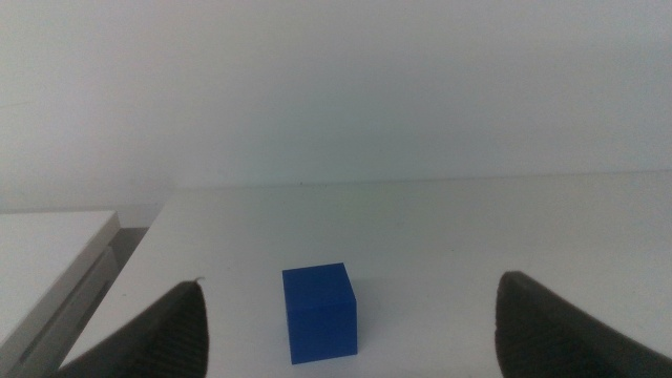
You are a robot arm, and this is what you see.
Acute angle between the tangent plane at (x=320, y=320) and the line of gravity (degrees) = 3
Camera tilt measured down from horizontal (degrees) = 25
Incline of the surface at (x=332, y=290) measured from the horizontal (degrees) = 1
